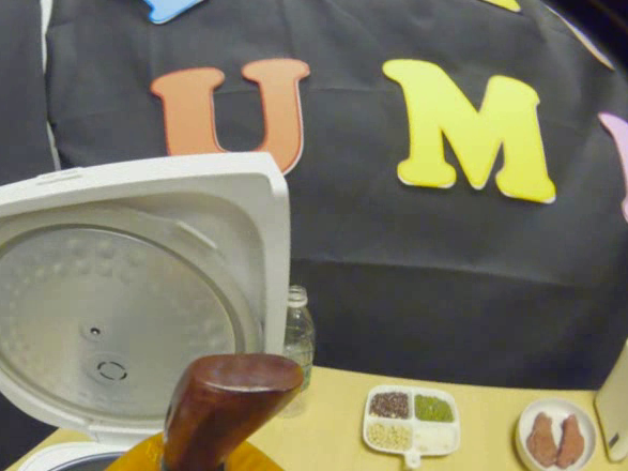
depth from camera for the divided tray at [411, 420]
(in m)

0.439 meters

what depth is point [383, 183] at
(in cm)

63.2 centimeters

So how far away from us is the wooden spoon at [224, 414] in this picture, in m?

0.064 meters

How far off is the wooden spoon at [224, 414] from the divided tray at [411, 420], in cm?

48.7 centimeters

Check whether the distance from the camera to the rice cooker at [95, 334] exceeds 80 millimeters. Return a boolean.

true

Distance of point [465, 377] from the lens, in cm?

64.9 centimeters

